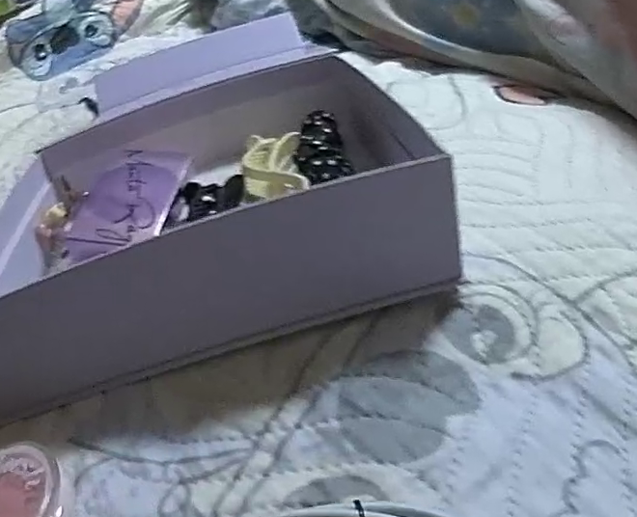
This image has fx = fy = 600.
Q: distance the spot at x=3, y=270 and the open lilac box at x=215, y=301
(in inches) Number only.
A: 5.7
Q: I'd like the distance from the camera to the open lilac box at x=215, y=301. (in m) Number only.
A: 0.227
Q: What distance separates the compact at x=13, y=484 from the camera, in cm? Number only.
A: 15.2
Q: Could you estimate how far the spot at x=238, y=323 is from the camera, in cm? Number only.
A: 23.4
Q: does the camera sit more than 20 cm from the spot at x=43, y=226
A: yep
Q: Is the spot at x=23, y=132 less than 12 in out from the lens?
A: nope
